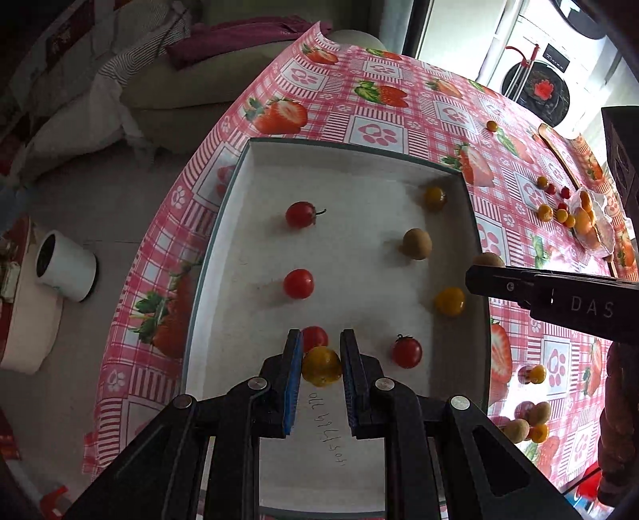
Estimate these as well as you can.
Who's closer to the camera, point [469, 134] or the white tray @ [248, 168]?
The white tray @ [248, 168]

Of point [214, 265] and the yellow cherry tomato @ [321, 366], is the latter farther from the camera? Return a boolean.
False

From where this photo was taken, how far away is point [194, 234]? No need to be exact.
About 0.19 m

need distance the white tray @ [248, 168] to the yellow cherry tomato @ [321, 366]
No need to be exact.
About 0.19 m

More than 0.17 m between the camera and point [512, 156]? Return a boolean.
True

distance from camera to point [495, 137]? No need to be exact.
About 0.29 m

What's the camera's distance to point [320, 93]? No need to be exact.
About 0.29 m

